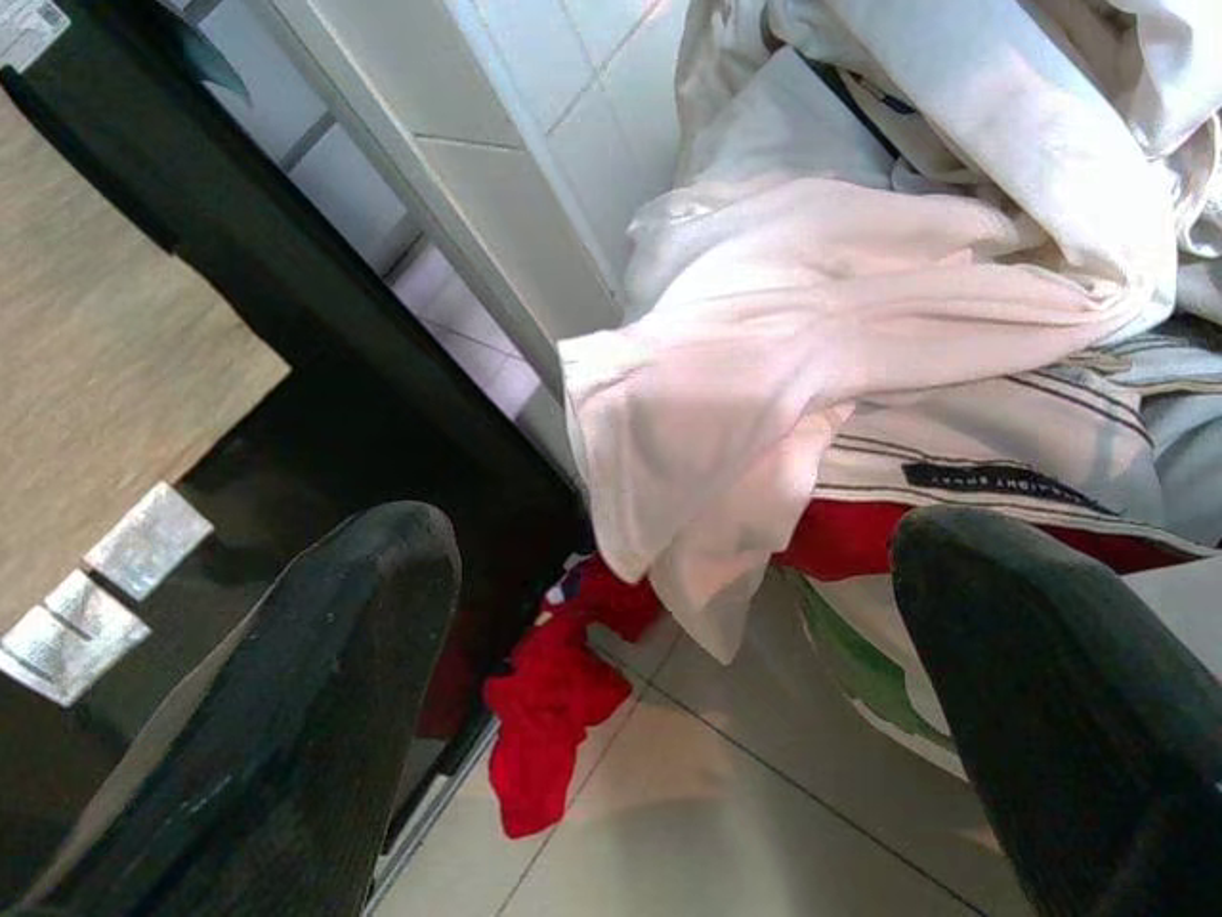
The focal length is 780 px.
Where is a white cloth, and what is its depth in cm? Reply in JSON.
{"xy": [799, 281], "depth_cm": 24.6}
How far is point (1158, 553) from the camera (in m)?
0.206
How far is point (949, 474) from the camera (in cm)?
22.8
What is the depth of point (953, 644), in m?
0.089
